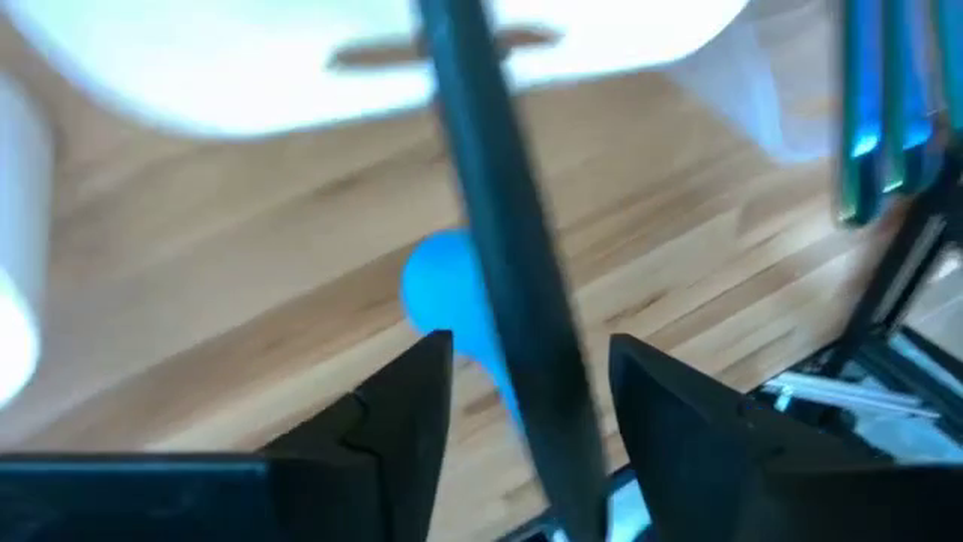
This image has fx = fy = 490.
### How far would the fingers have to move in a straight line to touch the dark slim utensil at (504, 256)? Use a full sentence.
The gap from the gripper tips to the dark slim utensil at (504, 256) is around 3.3 centimeters.

